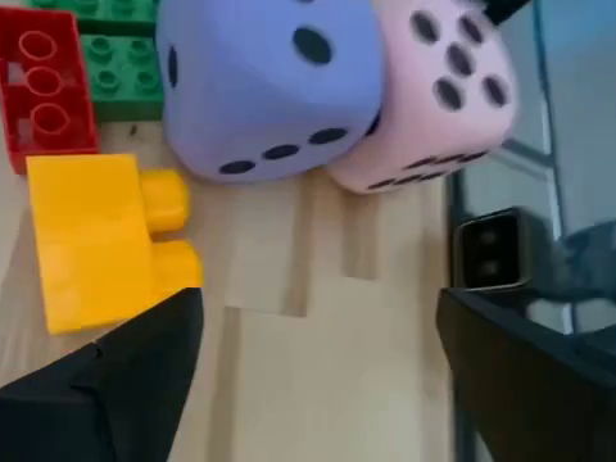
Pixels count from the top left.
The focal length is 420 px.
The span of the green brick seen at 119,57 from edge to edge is 3.0 centimeters.
